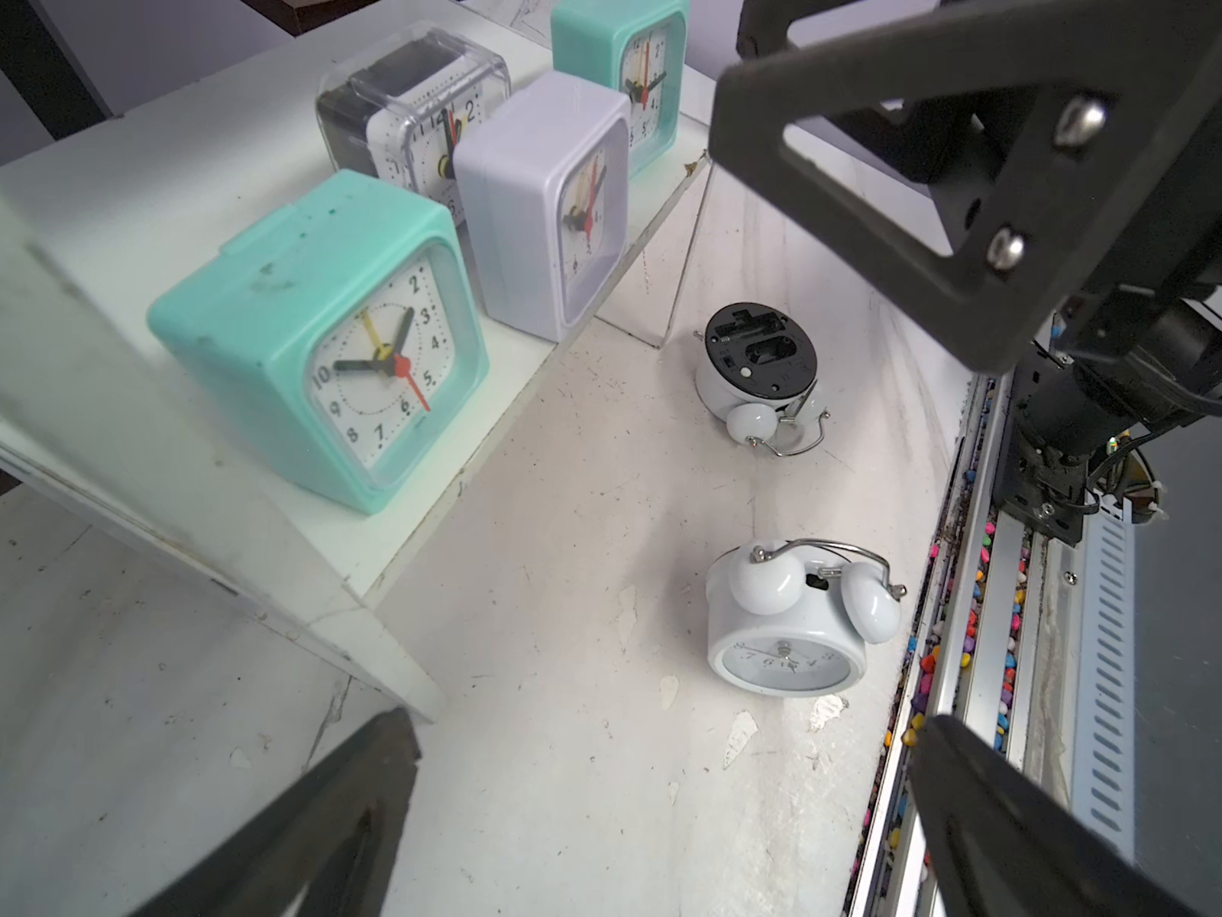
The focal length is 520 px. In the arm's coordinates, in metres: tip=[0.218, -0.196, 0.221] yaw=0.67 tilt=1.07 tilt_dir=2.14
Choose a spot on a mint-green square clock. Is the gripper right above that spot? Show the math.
Mint-green square clock: at (324, 326)
Going straight down, the gripper lands at: (601, 792)
Error right in the picture: about -0.076 m
Error up in the picture: about 0.068 m
Picture right, in the arm's axes = (cos(yaw), sin(yaw)) = (cos(0.67), sin(0.67)) = (0.784, 0.621)
Picture up, in the arm's axes = (-sin(yaw), cos(yaw)) = (-0.621, 0.784)
Move = error right * picture right + error up * picture up = -0.076 * (0.784, 0.621) + 0.068 * (-0.621, 0.784) = (-0.102, 0.006) m
Goal = tip + move = (0.218, -0.196) + (-0.102, 0.006) = (0.116, -0.190) m
Distance to move = sqrt((-0.102)^2 + 0.006^2) = 0.102 m
Lined up (within 0.02 m)? 0.102 >= 0.02, so no
